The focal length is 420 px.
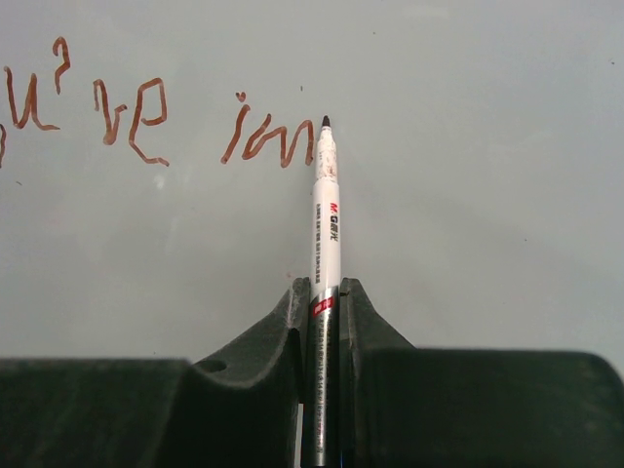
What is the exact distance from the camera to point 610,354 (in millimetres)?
191

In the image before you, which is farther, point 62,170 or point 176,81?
point 62,170

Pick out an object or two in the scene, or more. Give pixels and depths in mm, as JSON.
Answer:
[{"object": "white marker", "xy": [325, 209], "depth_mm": 148}, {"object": "whiteboard", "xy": [539, 146], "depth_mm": 163}]

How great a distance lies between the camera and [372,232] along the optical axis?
0.627 ft

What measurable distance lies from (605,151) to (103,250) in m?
0.236

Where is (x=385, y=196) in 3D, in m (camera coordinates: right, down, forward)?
(0.033, -0.016, 0.184)

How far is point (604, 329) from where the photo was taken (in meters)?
0.187

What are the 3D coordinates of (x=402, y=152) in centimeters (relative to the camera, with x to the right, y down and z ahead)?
(3.8, -3.4, 17.6)

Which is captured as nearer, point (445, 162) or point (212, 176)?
point (445, 162)

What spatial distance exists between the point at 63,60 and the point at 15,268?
0.118 metres

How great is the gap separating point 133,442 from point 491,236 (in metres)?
0.176

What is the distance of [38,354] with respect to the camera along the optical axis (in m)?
0.260

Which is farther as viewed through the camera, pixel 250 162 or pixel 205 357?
pixel 205 357

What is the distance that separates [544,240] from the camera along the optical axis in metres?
0.177

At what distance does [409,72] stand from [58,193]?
176 millimetres

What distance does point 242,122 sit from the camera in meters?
0.185

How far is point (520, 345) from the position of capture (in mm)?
198

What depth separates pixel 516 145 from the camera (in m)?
0.165
